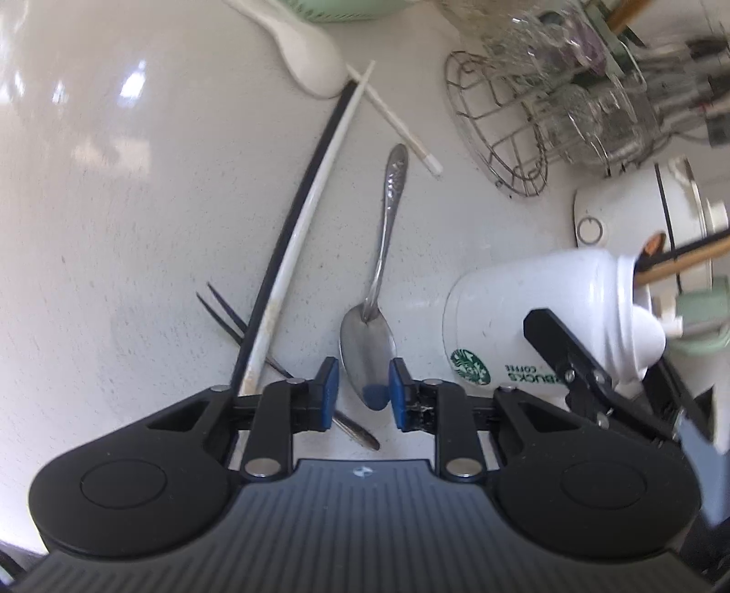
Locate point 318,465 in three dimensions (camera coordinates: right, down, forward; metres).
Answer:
(-0.009, 0.035, 0.060)

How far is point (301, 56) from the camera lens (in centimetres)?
17.4

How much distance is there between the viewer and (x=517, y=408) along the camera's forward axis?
0.269 ft

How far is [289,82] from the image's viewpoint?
0.18 metres

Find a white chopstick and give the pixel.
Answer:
[315,201]

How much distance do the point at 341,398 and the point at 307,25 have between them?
9.53 inches

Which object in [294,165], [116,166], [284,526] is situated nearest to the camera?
[284,526]

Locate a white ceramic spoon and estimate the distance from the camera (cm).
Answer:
[310, 55], 17.7 cm

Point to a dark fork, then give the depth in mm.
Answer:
[228, 315], 152 mm

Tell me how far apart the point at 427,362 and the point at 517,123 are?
11.31 inches

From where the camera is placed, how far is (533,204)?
31.9 cm

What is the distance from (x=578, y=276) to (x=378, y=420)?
13.7cm

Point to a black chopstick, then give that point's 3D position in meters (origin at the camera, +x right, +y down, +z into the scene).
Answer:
[287, 228], at (-0.039, -0.030, 0.170)

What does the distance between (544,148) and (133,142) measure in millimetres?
412

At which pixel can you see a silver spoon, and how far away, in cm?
(372, 329), 18.8 cm

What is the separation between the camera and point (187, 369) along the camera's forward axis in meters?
0.14

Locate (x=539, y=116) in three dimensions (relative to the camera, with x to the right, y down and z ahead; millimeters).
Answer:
(203, -199, 322)

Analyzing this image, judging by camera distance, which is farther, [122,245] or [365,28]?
[365,28]

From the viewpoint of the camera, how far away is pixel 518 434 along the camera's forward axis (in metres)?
0.07

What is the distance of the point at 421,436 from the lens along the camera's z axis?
20.9 centimetres

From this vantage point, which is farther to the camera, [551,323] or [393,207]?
[393,207]

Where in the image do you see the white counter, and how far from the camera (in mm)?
(137, 228), 131 mm

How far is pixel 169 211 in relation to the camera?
0.14 m
